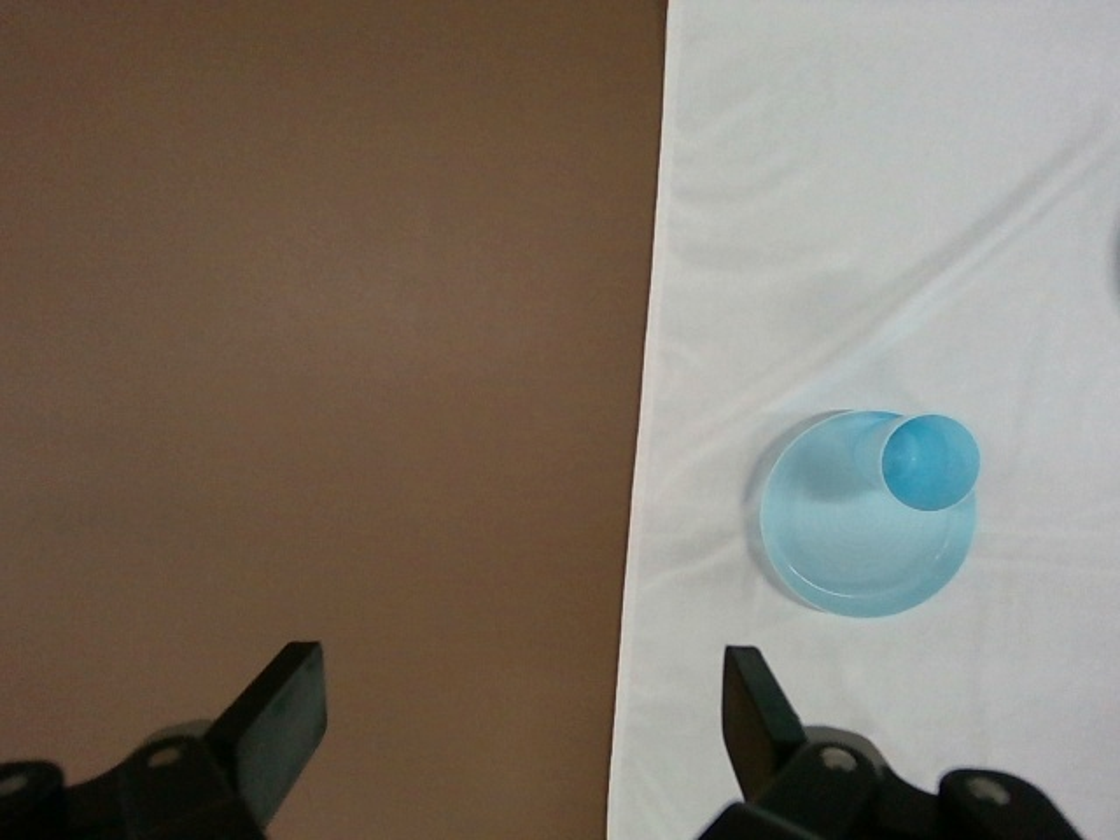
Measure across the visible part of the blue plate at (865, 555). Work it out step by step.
Actual size: about 18.2 cm
Opposite edges: (790, 445), (932, 594)
Apparent size = sqrt((932 - 790)^2 + (594 - 445)^2) = 206 px
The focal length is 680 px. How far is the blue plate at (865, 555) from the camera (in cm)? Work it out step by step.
Depth = focal length * actual size / apparent size = 680 * 18.2 / 206 = 60.1 cm
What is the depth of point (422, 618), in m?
0.632
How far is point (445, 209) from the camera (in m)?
0.601
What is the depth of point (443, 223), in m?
0.602
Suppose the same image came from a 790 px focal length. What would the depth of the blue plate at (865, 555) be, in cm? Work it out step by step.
Depth = focal length * actual size / apparent size = 790 * 18.2 / 206 = 69.8 cm
